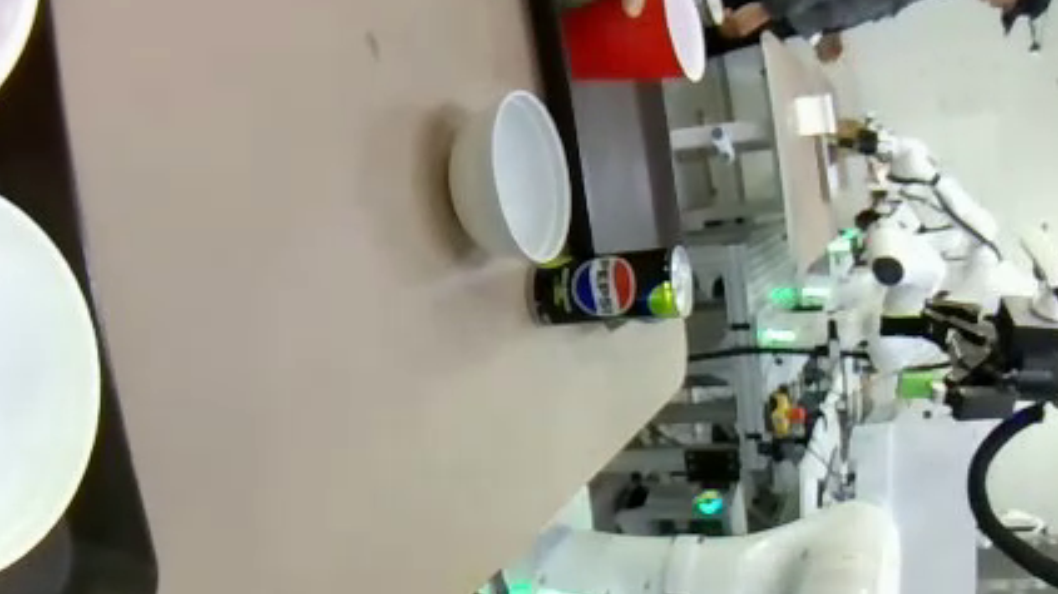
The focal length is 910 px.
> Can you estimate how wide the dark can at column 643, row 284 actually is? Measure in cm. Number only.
4.8
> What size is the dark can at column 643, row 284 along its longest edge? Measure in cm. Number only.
12.3
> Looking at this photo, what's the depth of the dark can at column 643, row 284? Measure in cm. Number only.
65.0
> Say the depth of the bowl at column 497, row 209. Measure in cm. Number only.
53.3
